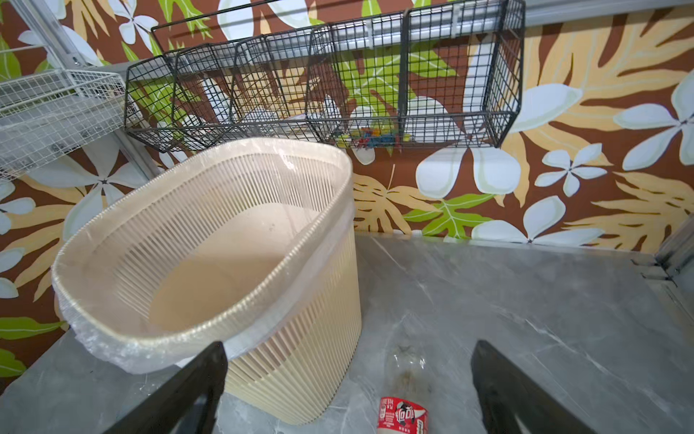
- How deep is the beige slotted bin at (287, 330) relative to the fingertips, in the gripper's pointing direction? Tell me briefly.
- Looks like 8.1 centimeters.
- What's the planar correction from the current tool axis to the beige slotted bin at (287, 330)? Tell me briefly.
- You'd move 4.7 centimeters left and 8.5 centimeters down.
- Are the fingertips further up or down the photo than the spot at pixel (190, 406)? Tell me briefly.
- The fingertips are further up in the photo.
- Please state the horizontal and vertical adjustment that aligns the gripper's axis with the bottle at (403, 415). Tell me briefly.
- The gripper should go 7.1 centimeters right and 24.4 centimeters down.
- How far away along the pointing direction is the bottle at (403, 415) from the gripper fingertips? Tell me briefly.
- Around 9.8 centimeters to go.
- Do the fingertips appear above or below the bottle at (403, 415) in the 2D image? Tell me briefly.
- In the 2D image, the fingertips are above the bottle at (403, 415).
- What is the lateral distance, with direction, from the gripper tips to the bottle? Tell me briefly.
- 7.1 centimeters right.
